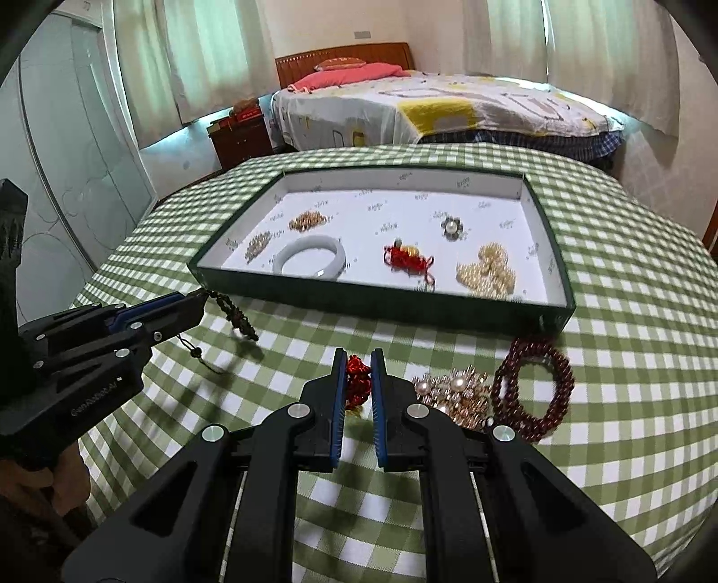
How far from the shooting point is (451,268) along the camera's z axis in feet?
0.743

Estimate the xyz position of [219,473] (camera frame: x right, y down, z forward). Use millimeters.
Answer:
(-33, 44, 49)

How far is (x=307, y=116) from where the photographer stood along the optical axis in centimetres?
112.2

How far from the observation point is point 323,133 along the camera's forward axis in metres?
1.002

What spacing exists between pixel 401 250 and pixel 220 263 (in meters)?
0.197

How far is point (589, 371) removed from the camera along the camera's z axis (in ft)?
0.452

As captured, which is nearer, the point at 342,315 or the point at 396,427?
the point at 396,427

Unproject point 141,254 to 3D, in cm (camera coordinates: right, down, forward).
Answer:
(-38.2, -6.2, 37.2)

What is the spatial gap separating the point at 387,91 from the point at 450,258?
804 mm

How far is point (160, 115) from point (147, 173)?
1.935 feet

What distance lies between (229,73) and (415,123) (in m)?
2.177

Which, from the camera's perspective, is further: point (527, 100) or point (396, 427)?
point (527, 100)

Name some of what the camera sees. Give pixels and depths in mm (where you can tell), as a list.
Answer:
- dark cord [235,316]
- jade bangle [310,256]
- red knotted charm [357,381]: 116 mm
- flower brooch [451,229]: 248 mm
- dark red bead bracelet [534,390]
- white-lined green tray [373,301]: 187 mm

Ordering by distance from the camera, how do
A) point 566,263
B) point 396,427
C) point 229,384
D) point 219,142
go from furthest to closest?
point 219,142, point 566,263, point 229,384, point 396,427

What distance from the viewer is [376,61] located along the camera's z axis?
6.606ft

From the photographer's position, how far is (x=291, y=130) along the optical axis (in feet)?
5.029

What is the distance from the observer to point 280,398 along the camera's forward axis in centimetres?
16.9

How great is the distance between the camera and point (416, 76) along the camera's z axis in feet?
5.804
